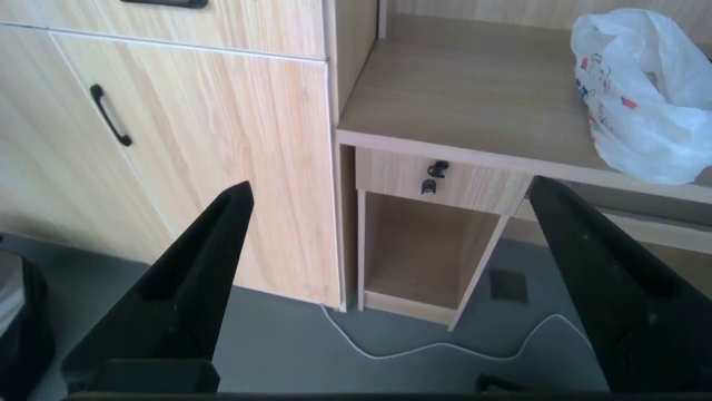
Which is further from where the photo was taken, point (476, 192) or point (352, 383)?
point (352, 383)

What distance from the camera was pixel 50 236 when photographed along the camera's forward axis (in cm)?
103.3

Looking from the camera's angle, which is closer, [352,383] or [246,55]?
[246,55]

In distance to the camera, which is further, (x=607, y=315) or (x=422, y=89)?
(x=422, y=89)

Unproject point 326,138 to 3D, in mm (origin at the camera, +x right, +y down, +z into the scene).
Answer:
(-42, -106, 555)

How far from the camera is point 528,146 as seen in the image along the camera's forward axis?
0.522 m

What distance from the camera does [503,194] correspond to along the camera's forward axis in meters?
0.578

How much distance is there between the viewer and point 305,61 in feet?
1.541

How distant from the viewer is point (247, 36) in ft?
1.512

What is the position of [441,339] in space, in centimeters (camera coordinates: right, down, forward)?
(23.2, 34.8, 97.1)

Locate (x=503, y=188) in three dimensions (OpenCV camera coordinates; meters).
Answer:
(0.234, -0.031, 0.569)

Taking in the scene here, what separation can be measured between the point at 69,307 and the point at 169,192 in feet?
1.900

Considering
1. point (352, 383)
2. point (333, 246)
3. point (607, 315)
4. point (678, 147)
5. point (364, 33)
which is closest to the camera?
point (607, 315)

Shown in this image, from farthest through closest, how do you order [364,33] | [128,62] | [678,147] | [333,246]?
[333,246] > [364,33] > [128,62] > [678,147]

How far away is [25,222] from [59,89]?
62.7cm

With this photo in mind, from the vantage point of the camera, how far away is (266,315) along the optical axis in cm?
100.3

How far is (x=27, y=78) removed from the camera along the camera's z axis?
0.594 m

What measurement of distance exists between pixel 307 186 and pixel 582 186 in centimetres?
45.0

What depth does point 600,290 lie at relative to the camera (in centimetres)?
9.4

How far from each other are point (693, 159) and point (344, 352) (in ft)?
2.629

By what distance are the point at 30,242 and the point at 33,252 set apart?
1.76 inches

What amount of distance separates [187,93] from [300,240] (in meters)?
0.355

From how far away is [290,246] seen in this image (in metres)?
0.791
